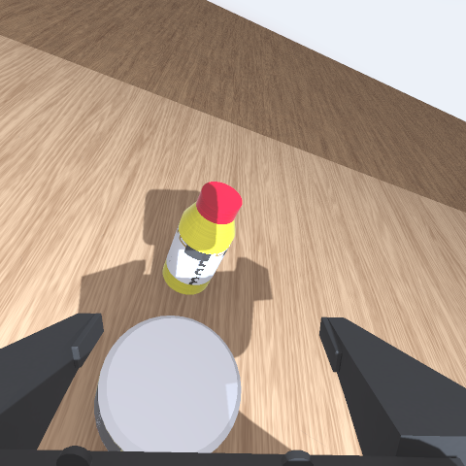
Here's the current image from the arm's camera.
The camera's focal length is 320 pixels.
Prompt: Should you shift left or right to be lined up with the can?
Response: left

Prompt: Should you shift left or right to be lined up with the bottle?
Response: left

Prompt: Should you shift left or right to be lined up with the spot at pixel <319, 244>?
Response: right

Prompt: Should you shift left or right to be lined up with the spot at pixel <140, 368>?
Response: left

